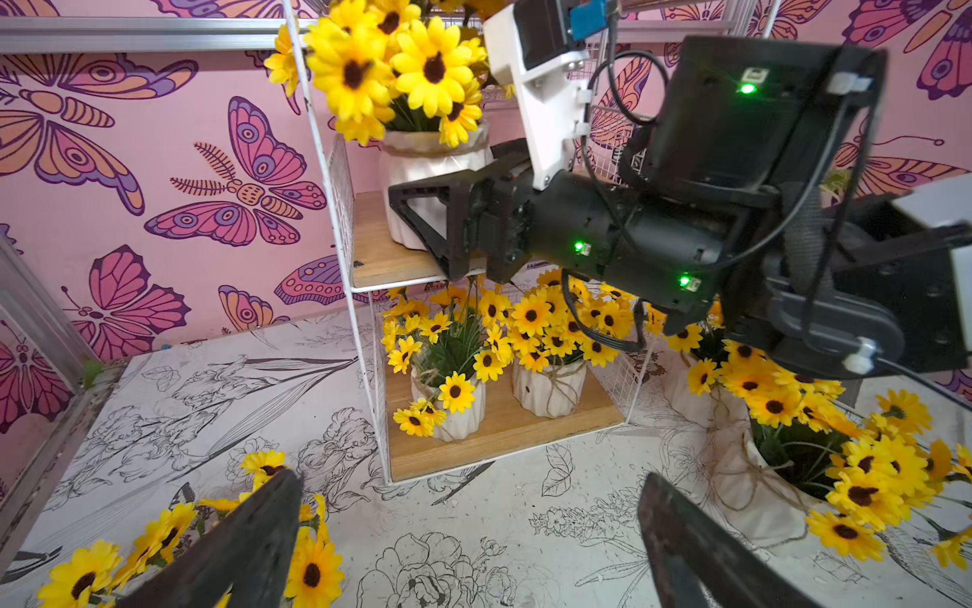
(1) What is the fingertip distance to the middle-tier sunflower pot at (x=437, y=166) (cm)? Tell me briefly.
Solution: approx 20.6 cm
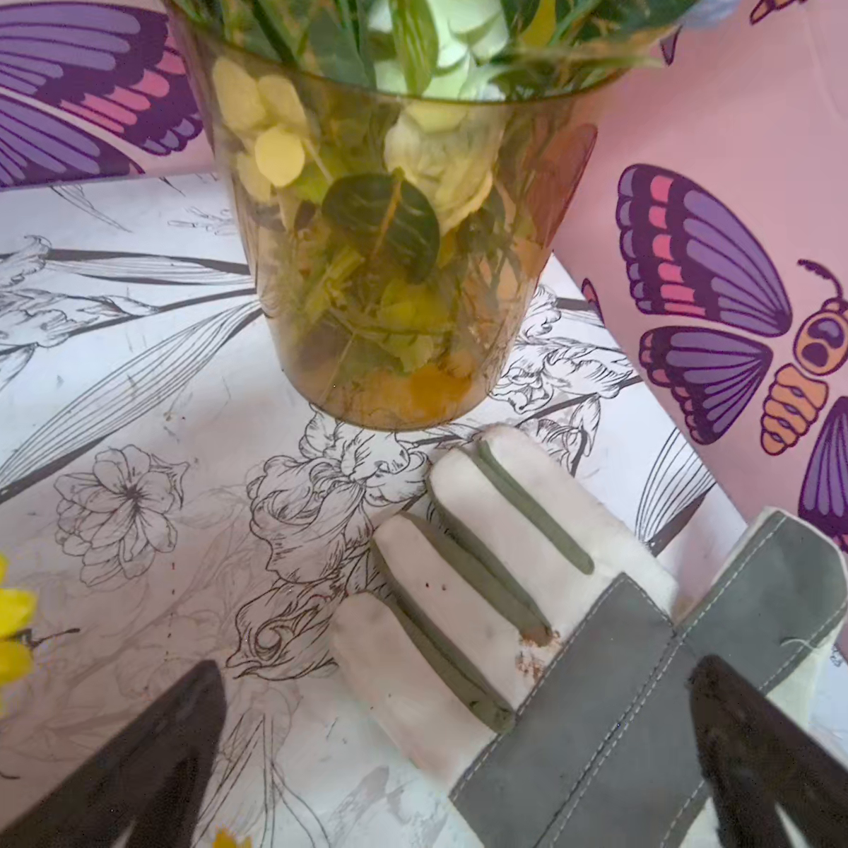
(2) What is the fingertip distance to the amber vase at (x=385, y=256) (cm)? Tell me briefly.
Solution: approx 13.3 cm
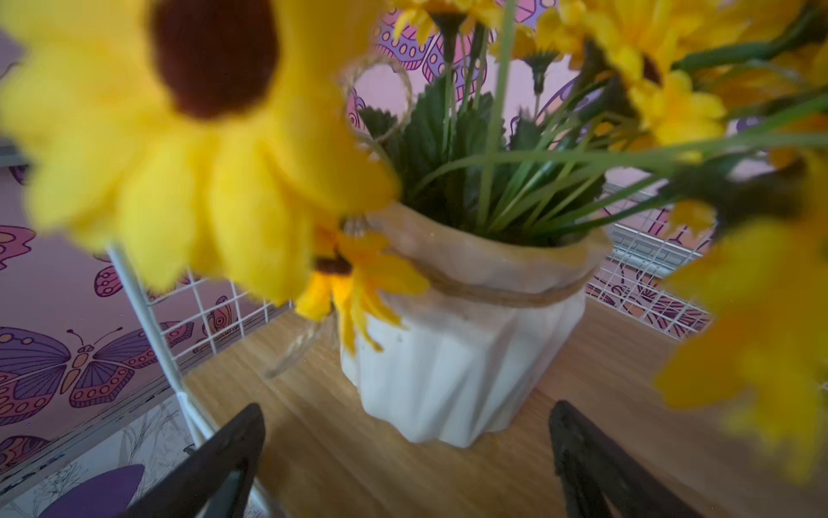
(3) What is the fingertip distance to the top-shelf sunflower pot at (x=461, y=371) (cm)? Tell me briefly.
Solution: approx 2.8 cm
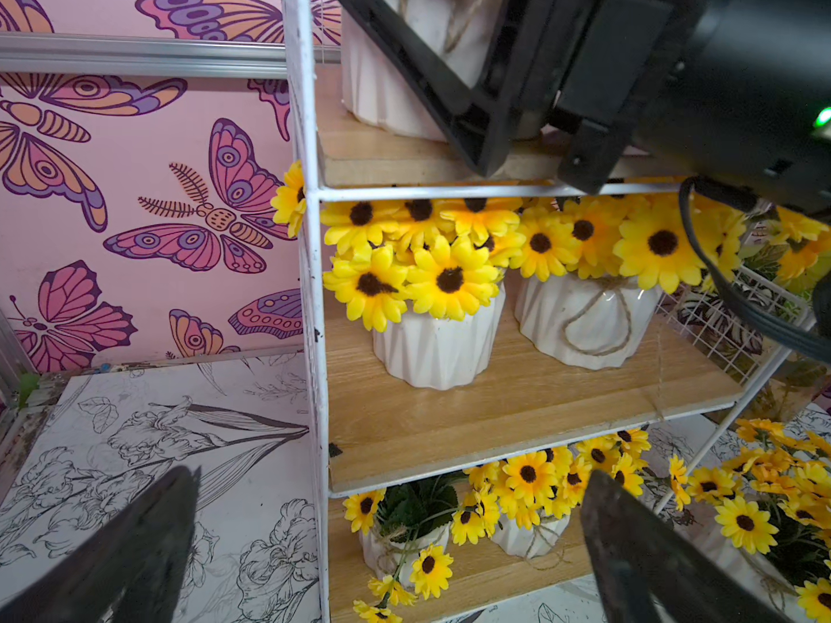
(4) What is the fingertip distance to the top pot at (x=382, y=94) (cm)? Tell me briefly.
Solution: approx 12.2 cm
